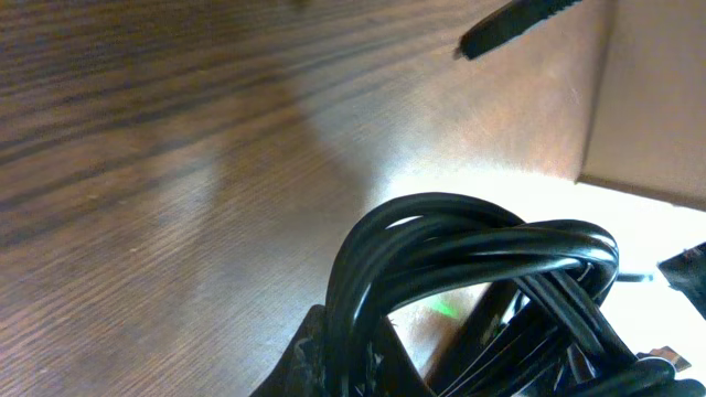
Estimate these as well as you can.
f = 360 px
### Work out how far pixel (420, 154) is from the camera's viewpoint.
Approx. 9.6 inches.

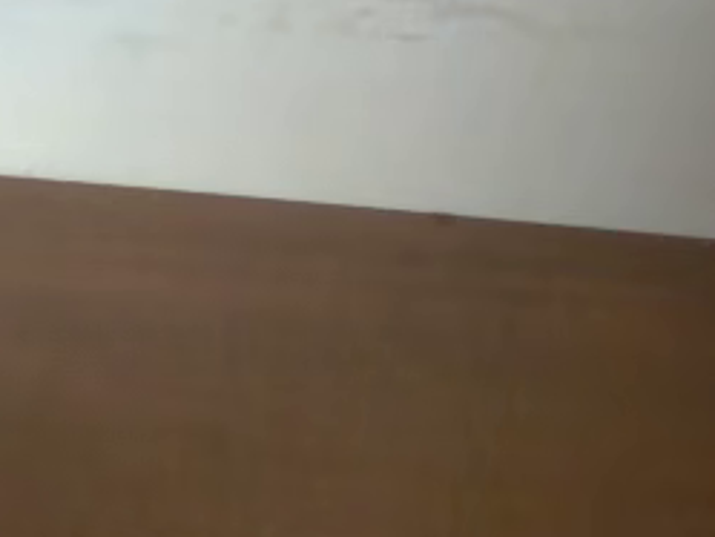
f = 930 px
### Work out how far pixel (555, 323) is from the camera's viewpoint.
Approx. 21.0 inches.

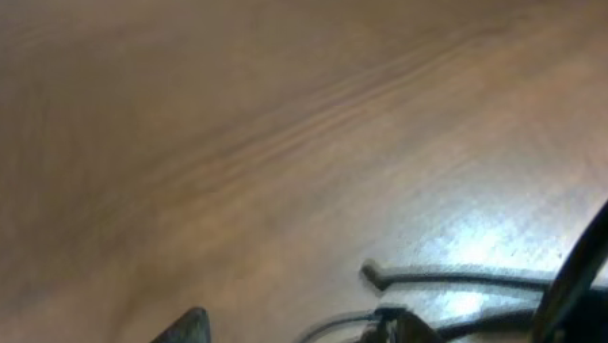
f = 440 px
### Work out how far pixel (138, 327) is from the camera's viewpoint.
Approx. 12.8 inches.

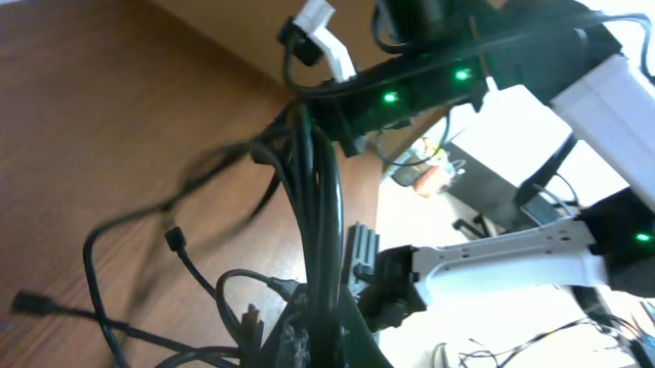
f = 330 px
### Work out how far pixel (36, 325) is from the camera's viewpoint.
Approx. 13.3 inches.

